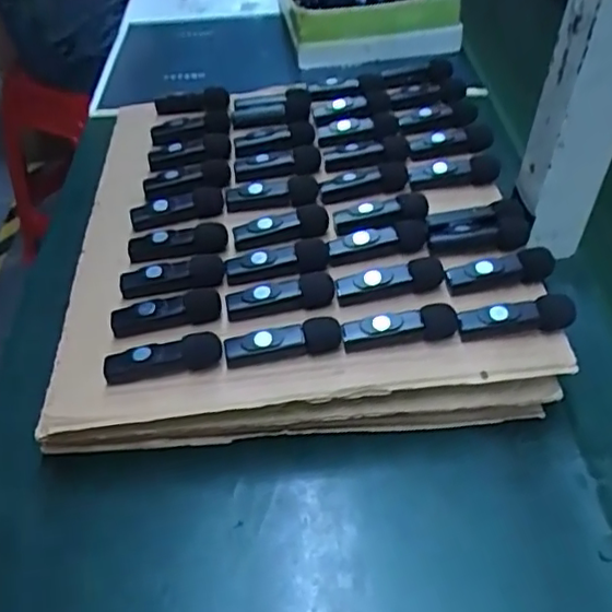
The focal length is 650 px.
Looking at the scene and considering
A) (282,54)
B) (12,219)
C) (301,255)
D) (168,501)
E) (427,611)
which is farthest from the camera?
(12,219)

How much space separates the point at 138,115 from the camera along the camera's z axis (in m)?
0.576

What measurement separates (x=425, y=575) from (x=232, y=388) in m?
0.138

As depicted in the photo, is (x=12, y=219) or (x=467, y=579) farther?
(x=12, y=219)

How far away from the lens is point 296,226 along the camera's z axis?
0.427 meters

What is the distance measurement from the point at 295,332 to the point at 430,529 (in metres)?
0.126

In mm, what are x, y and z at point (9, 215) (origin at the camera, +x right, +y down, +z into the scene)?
(-796, -242, 1732)

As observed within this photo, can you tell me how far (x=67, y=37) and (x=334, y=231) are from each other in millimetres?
983

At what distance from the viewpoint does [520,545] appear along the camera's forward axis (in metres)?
0.328

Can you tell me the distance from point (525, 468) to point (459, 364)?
67 mm

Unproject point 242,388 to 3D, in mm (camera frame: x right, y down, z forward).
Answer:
(-35, 45, 355)

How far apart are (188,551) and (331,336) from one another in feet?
0.451

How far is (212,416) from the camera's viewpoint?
0.354 m

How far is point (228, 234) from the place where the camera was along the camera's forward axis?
42.6 cm

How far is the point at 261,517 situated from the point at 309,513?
26 millimetres

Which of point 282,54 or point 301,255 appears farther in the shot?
point 282,54

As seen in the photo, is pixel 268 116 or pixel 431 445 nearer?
pixel 431 445

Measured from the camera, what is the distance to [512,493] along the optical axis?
345 millimetres

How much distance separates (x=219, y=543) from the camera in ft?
1.120

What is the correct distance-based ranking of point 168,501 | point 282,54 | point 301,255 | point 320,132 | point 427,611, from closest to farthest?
1. point 427,611
2. point 168,501
3. point 301,255
4. point 320,132
5. point 282,54

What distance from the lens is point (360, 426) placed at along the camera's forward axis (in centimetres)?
37.8

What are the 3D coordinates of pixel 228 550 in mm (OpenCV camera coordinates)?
(-41, 128, 339)

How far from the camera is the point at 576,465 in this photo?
13.93 inches
